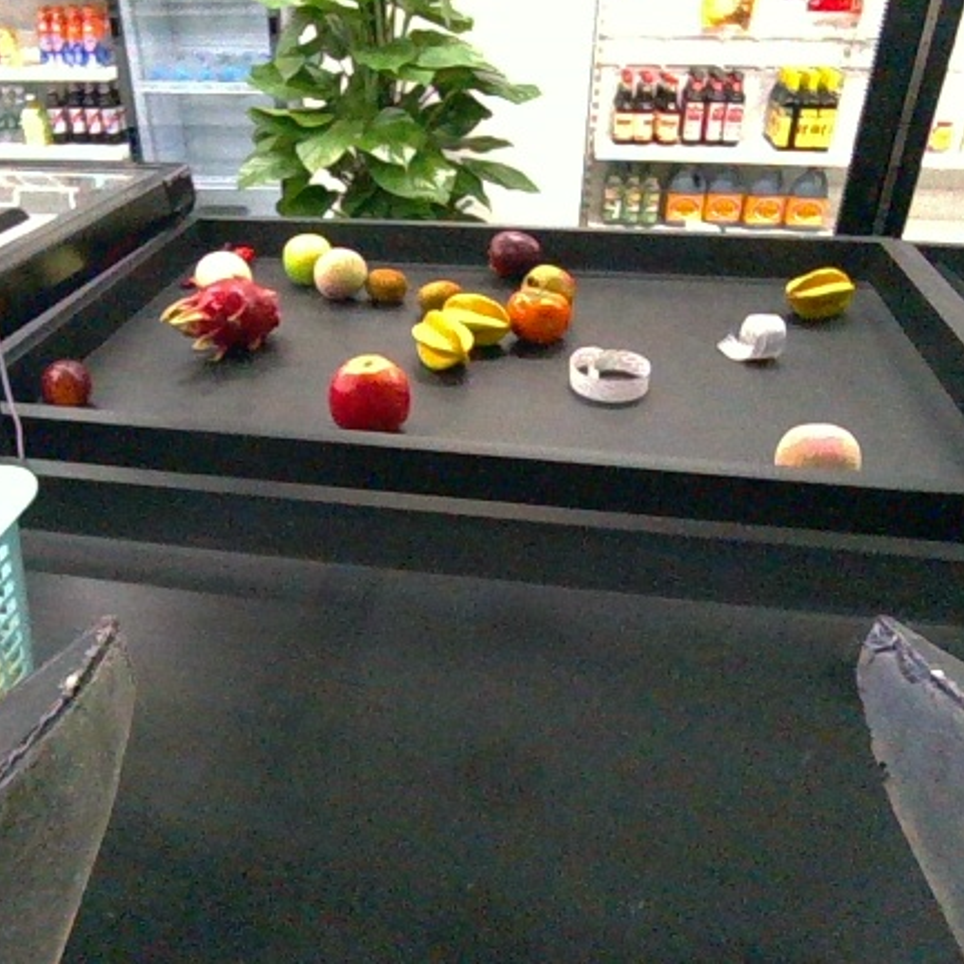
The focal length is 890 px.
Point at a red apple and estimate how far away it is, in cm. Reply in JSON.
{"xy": [370, 395], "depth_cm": 98.5}
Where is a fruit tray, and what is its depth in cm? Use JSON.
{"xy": [945, 408], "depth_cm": 103.6}
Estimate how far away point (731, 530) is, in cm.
74.2
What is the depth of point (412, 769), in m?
0.617
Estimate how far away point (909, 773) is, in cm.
9.0
